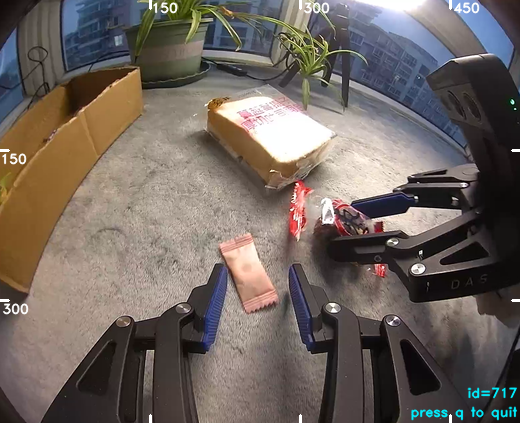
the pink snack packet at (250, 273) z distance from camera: 127 mm
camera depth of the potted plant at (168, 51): 214 mm
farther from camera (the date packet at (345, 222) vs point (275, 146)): point (275, 146)
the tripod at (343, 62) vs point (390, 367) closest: point (390, 367)
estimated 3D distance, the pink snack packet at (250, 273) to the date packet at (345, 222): 75 mm
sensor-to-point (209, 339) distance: 68 mm
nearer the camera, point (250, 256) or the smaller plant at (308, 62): point (250, 256)
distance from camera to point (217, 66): 344 mm
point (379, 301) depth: 133 mm
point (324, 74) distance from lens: 353 mm
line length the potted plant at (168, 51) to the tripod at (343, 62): 292 mm
